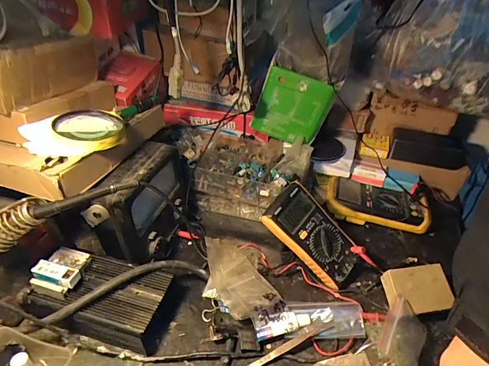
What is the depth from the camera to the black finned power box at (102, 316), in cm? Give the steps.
Opposite edges: (21, 306), (159, 339)
True span across the line of sight ≈ 20.8 cm
Span in pixels = sqrt((159 - 21)^2 + (339 - 306)^2) = 142 px
Focal length ≈ 350 px
Distance = focal length * true span / span in pixels = 350 * 20.8 / 142 = 51.3 cm
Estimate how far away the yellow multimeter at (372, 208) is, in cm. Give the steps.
Opposite edges: (326, 196), (431, 217)
True span across the line of sight ≈ 21.1 cm
Span in pixels = sqrt((431 - 326)^2 + (217 - 196)^2) = 107 px
Distance = focal length * true span / span in pixels = 350 * 21.1 / 107 = 69.0 cm
